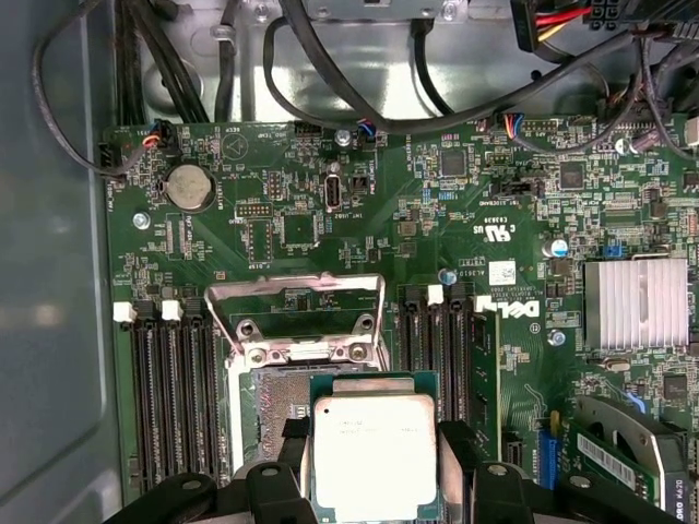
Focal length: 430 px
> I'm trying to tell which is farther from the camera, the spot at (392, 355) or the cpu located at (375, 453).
the spot at (392, 355)
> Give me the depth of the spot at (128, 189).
19.9 centimeters
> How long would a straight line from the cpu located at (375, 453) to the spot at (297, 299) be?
8.4 centimeters
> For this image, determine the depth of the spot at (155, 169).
19.9 centimeters
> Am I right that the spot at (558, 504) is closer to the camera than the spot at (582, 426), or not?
yes
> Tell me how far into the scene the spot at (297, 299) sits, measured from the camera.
20.4 centimeters
